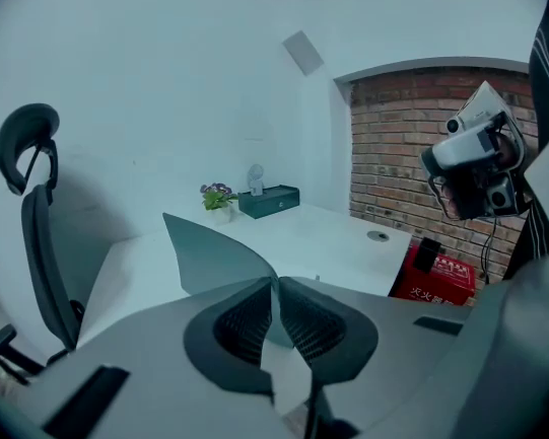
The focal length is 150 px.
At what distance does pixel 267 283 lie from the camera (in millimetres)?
100

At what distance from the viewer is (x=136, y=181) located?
387 mm

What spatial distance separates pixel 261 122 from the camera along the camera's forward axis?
23.33 inches

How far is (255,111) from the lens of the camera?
559mm

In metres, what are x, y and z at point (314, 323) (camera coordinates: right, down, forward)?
(0.022, 0.058, 0.076)

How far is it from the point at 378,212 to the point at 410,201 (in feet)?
0.631

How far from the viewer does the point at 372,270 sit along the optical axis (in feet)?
0.936

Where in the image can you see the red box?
(440, 271)

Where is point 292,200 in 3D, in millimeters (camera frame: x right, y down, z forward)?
(79, -83, 651)

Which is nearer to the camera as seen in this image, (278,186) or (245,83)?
(245,83)

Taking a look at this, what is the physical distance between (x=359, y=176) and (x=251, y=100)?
71.3 centimetres

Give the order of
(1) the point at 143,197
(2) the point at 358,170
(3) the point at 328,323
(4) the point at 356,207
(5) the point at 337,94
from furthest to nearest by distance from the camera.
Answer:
(4) the point at 356,207 → (2) the point at 358,170 → (5) the point at 337,94 → (1) the point at 143,197 → (3) the point at 328,323

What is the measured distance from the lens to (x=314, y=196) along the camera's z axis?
877 mm

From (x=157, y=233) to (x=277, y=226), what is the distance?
0.421 metres

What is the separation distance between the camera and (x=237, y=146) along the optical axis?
0.568 m

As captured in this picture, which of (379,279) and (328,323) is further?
(379,279)

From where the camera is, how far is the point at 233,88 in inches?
18.64

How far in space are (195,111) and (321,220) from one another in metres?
0.599
